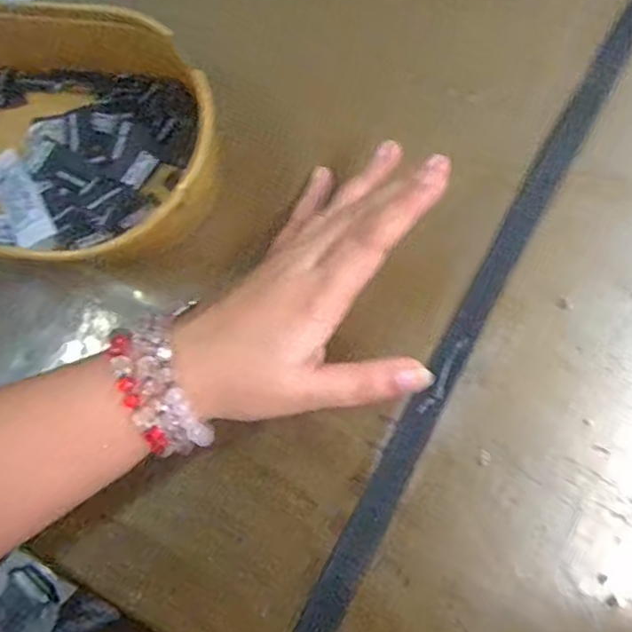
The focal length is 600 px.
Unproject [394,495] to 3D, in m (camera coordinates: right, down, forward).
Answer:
(0.040, 0.088, 0.311)

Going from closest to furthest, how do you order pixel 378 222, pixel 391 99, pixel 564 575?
pixel 378 222
pixel 564 575
pixel 391 99

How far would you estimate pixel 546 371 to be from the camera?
309 mm

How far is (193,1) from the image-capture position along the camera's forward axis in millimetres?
351

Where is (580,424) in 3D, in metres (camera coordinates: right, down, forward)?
(0.135, 0.054, 0.307)

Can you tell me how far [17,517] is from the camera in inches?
11.58

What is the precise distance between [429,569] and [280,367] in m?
0.127

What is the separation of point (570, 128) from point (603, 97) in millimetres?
28

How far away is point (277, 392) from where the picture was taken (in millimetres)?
275

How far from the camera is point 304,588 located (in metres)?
0.312

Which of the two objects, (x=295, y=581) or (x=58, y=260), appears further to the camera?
(x=295, y=581)

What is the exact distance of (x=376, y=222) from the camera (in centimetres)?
26.3

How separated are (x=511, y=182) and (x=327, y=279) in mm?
133

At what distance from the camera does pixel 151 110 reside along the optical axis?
0.322 metres

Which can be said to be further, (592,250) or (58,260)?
(592,250)

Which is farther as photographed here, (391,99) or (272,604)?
(391,99)

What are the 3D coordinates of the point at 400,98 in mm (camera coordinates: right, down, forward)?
(55, -140, 370)

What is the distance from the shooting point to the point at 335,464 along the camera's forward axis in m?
0.317

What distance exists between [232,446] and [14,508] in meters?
0.099

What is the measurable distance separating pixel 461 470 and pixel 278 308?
0.412 feet

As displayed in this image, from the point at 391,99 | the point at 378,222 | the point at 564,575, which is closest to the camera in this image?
the point at 378,222

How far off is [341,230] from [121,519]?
178 millimetres

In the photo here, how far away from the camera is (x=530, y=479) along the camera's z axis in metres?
0.306
